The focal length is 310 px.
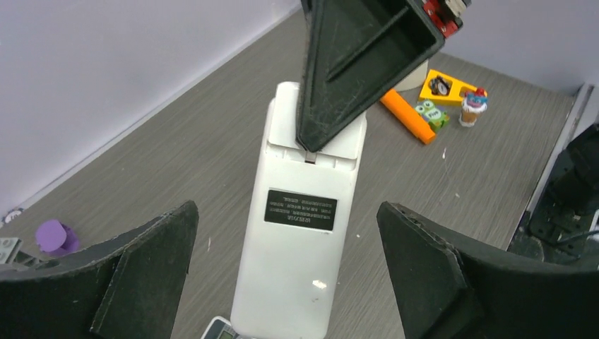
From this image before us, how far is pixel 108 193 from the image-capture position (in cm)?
56.6

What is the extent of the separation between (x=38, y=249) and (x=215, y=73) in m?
0.502

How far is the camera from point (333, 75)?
0.149m

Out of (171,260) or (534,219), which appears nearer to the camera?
(171,260)

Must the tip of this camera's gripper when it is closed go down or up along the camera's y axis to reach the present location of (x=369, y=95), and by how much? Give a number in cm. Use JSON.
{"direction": "up", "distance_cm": 5.5}

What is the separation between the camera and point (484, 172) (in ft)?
1.759

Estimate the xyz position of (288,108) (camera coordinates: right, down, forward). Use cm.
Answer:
(-0.6, -3.2, 15.7)

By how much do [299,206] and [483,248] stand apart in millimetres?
89

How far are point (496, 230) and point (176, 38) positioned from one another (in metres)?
0.722

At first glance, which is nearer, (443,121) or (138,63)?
(443,121)

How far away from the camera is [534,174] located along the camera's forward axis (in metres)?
0.528

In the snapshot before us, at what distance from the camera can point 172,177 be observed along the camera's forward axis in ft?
1.897

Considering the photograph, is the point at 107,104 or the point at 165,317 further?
the point at 107,104

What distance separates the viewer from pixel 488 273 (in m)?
0.068

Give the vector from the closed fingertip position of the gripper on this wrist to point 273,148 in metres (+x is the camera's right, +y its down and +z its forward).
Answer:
(-0.011, -0.029, 0.009)

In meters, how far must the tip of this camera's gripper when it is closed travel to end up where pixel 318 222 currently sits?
0.018

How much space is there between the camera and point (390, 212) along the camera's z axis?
0.133 meters

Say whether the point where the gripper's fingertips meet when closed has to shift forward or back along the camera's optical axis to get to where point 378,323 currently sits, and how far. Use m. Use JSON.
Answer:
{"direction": "forward", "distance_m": 0.265}

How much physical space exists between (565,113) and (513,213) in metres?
0.283

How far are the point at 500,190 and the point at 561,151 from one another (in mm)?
155

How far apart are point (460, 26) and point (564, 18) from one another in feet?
2.151

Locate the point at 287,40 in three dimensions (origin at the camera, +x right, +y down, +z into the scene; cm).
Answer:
(-3.3, -34.3, 80.5)

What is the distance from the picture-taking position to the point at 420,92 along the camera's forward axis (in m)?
0.642

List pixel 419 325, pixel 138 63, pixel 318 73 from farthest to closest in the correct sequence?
pixel 138 63
pixel 318 73
pixel 419 325

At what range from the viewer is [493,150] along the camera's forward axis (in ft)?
1.844

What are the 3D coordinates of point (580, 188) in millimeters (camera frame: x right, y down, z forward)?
(412, 26, 443)

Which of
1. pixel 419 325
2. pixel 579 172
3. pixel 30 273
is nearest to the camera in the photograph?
pixel 30 273
